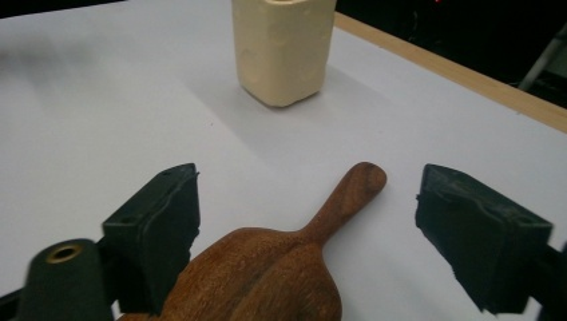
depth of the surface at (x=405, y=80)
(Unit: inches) Estimated at 14.6 inches.
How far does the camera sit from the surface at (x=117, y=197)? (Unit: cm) Around 22.8 centimetres.
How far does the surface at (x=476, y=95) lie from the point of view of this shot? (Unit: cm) Somewhere near 35.3 centimetres.
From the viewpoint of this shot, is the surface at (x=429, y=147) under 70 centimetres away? Yes
